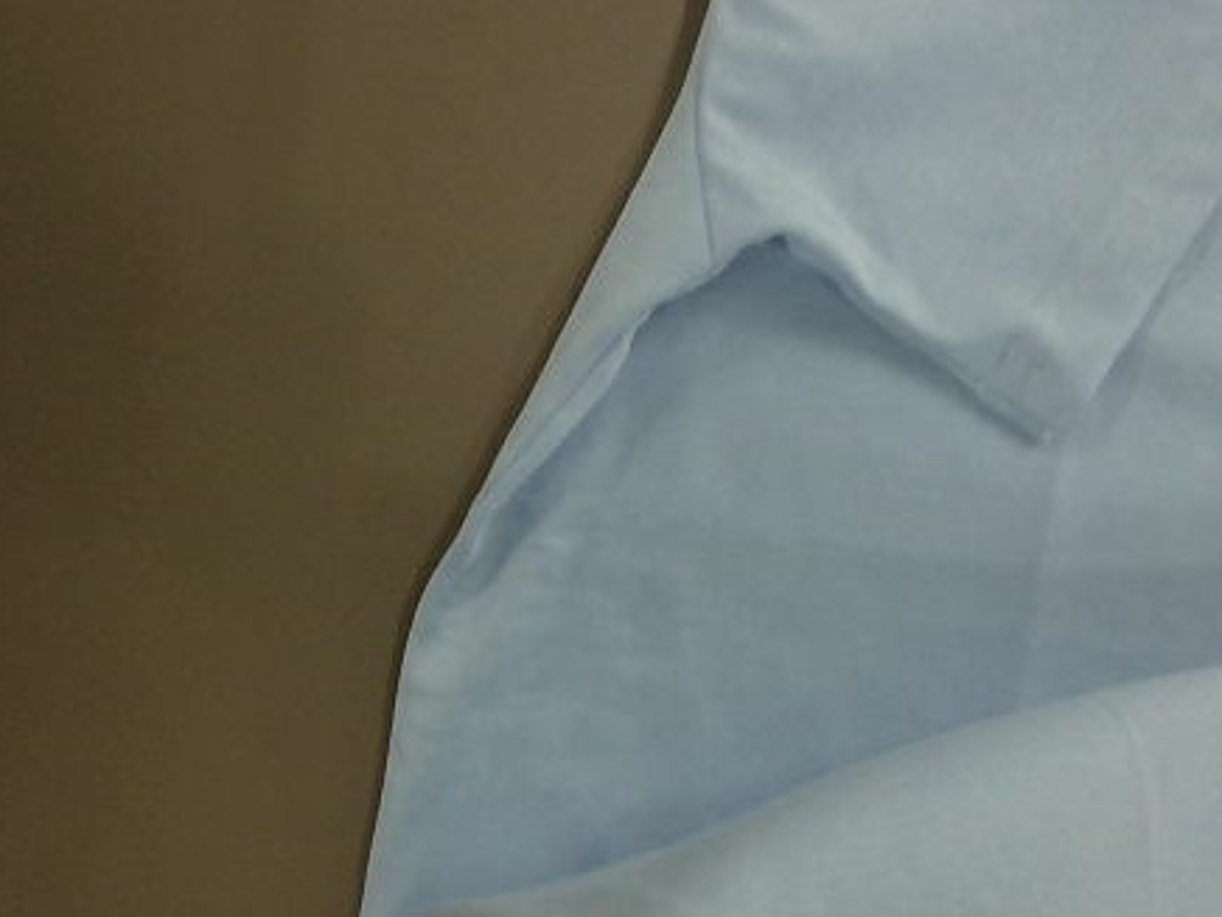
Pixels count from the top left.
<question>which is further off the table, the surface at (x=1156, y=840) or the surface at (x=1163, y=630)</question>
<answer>the surface at (x=1156, y=840)</answer>
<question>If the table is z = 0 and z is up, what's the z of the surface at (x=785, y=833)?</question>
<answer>around 6.0 cm</answer>
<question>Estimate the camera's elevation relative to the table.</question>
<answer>around 28.2 cm</answer>
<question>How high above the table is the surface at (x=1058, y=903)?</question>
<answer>around 3.3 cm</answer>
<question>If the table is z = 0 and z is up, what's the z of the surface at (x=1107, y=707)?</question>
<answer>around 2.2 cm</answer>
